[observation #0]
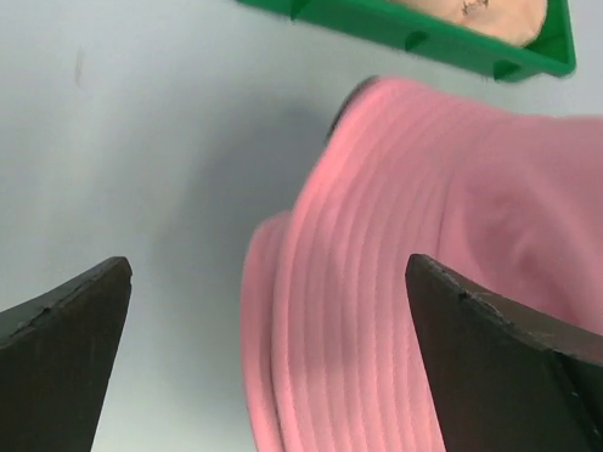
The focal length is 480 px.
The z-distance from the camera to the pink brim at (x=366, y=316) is 197 millimeters.
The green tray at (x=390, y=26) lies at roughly 409 millimeters from the camera.
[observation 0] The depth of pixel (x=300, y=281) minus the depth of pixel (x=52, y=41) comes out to -106 millimeters.
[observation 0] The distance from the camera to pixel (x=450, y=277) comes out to 123 millimeters.
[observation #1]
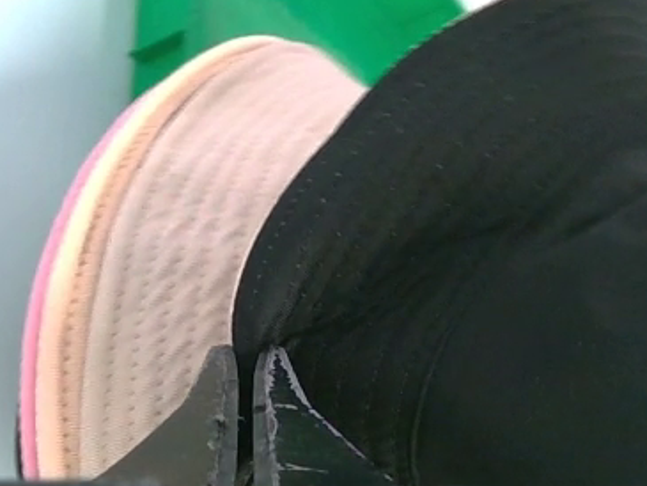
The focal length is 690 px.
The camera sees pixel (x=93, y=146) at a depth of 301 millimeters.
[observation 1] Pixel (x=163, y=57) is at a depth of 309 millimeters.
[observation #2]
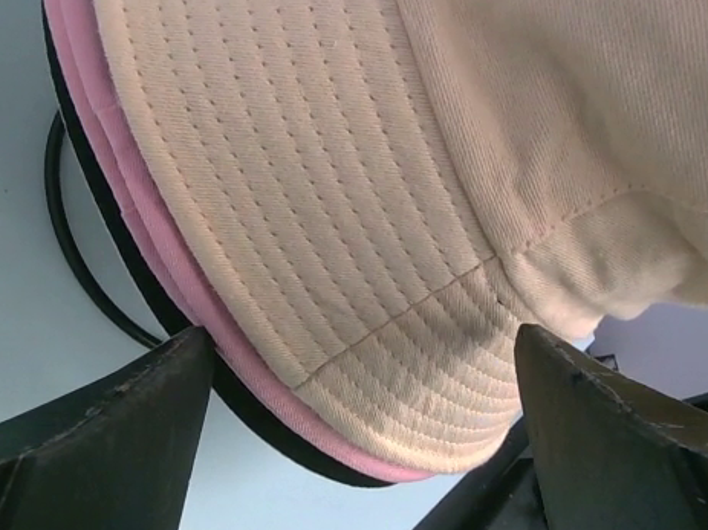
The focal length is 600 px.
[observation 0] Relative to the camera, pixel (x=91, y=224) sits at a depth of 296 millimeters.
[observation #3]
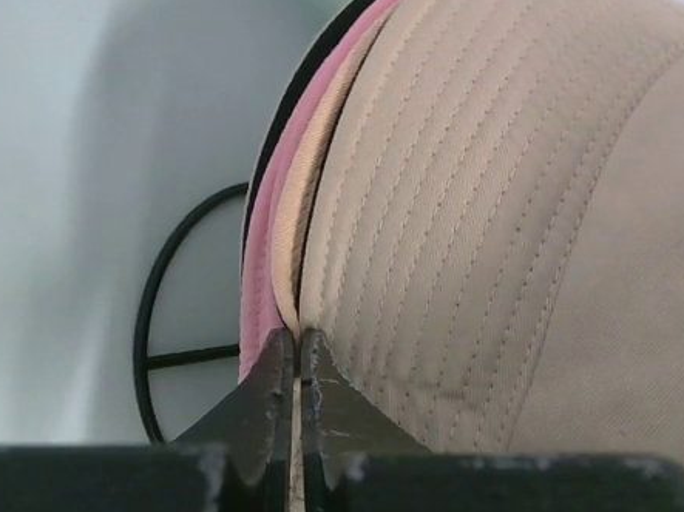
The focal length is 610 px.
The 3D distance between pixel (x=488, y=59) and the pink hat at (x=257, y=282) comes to 71 millimeters.
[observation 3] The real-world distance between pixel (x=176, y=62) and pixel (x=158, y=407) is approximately 133 millimeters.
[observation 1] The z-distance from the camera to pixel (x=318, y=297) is 154 millimeters.
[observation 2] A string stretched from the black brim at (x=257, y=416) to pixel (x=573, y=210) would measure 90 millimeters.
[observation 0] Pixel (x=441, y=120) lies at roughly 230 millimeters from the camera.
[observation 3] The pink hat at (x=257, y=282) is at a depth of 140 millimeters.
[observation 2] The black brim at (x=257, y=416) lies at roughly 148 millimeters from the camera.
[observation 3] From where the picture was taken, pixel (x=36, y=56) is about 187 millimeters away.
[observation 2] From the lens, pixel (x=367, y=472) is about 151 millimeters away.
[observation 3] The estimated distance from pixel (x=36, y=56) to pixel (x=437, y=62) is 132 millimeters.
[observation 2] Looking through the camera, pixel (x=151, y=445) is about 108 millimeters away.
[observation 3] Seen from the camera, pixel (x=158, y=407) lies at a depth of 219 millimeters.
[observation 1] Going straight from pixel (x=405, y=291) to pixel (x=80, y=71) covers 207 millimeters.
